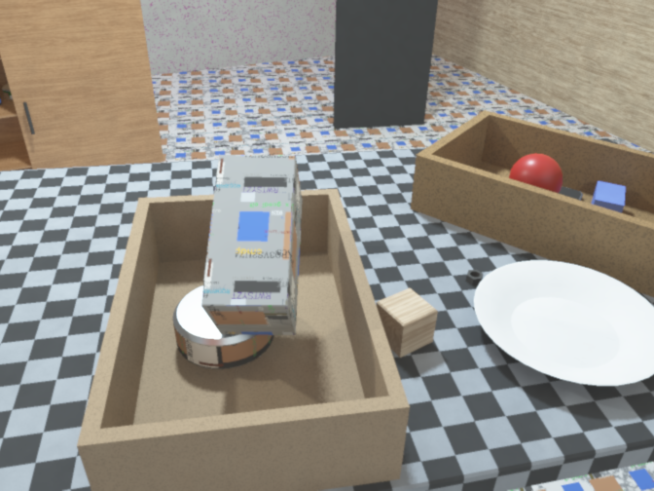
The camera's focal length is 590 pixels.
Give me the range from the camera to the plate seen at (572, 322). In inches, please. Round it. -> About 22 inches from the camera.
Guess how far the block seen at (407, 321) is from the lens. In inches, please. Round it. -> Depth: 20 inches.
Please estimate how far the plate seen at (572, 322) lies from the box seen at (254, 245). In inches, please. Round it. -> Around 13 inches.
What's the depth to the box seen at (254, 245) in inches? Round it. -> About 17 inches from the camera.
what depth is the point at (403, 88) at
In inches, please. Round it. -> 109 inches from the camera.
